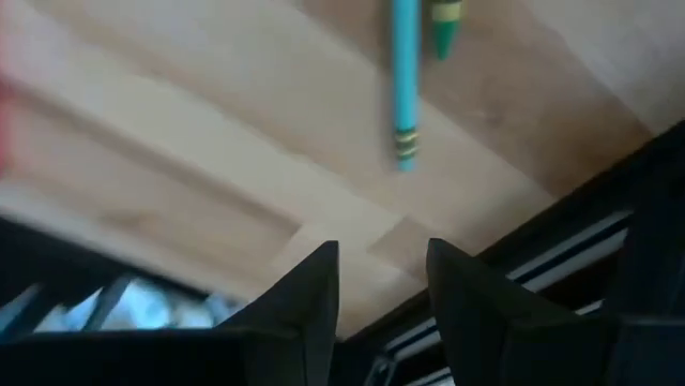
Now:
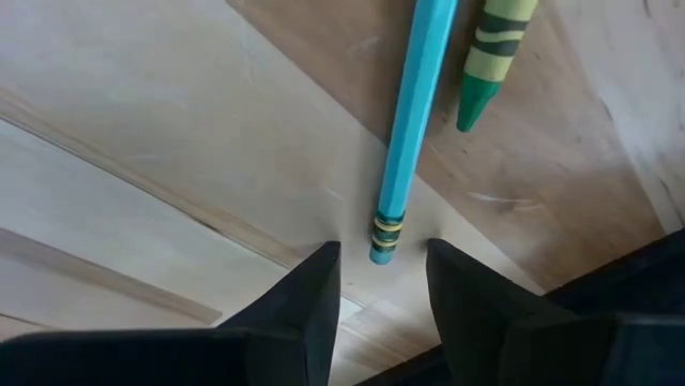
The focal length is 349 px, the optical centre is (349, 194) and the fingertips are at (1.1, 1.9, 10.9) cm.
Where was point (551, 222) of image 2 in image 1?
[541, 132]
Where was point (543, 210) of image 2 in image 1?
[529, 121]
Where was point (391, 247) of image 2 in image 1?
[411, 154]
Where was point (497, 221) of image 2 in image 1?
[492, 132]
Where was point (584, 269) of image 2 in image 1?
[589, 173]
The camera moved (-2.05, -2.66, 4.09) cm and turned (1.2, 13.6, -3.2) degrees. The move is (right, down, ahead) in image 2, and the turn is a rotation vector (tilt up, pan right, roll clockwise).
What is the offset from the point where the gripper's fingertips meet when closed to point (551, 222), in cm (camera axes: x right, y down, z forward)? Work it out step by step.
Same point in image 1: (541, 132)
Lens distortion: small
Without the rotation = (541, 132) rotated by (-1.2, -13.6, 3.2) degrees = (446, 153)
Shift in x = 446 − 551 = -105 px
Pixels from centre = 446 − 349 = 97 px
Depth = (focal length × move right − pixels from centre × move ahead) ÷ shift = (349 × (-2.05) − 97 × 4.09) ÷ (-105) = (-715.45 − 396.73) ÷ (-105) = -1112.18 ÷ (-105) = 10.6 cm
Right of the camera = (x − centre x) × depth ÷ focal length = (551 − 349) × 10.6 ÷ 349 = 6.1 cm
Down from the camera = (y − centre y) × depth ÷ focal length = (222 − 194) × 10.6 ÷ 349 = 0.9 cm
From the fingertips = (right, down, depth) − fingertips = (6.1, 0.9, 10.6) − (1.1, 1.9, 10.9) = (5.0, -1.0, -0.3) cm
Would closing now pinch that exact spot? no
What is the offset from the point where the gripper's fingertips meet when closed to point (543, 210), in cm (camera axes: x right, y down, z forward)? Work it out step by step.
Same point in image 1: (529, 121)
Lens distortion: small
Without the rotation = (529, 121) rotated by (-1.2, -13.6, 3.2) degrees = (437, 142)
Shift in x = 437 − 543 = -106 px
Pixels from centre = 437 − 349 = 88 px
Depth = (focal length × move right − pixels from centre × move ahead) ÷ shift = (349 × (-2.05) − 88 × 4.09) ÷ (-106) = (-715.45 − 359.92) ÷ (-106) = -1075.37 ÷ (-106) = 10.1 cm
Right of the camera = (x − centre x) × depth ÷ focal length = (543 − 349) × 10.1 ÷ 349 = 5.6 cm
Down from the camera = (y − centre y) × depth ÷ focal length = (210 − 194) × 10.1 ÷ 349 = 0.5 cm
From the fingertips = (right, down, depth) − fingertips = (5.6, 0.5, 10.1) − (1.1, 1.9, 10.9) = (4.5, -1.4, -0.8) cm
Would closing now pinch that exact spot? maybe
